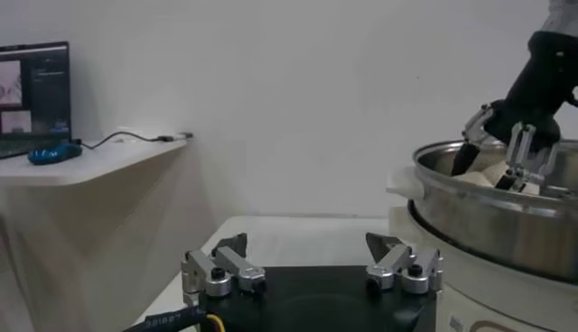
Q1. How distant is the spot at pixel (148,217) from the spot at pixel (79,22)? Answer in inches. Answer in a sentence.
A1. A straight line from the spot at pixel (79,22) to the spot at pixel (148,217) would be 21.7 inches long.

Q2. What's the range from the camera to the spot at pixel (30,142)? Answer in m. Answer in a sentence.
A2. The camera is separated from the spot at pixel (30,142) by 0.797 meters.

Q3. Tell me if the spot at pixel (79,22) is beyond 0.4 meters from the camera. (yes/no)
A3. yes

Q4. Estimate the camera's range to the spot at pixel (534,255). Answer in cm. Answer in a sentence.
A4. Relative to the camera, the spot at pixel (534,255) sits at a depth of 25.1 centimeters.

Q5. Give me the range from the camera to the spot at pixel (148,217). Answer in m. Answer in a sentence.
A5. Seen from the camera, the spot at pixel (148,217) lies at a depth of 0.874 meters.

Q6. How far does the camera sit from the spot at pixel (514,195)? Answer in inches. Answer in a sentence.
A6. The z-distance from the camera to the spot at pixel (514,195) is 9.9 inches.

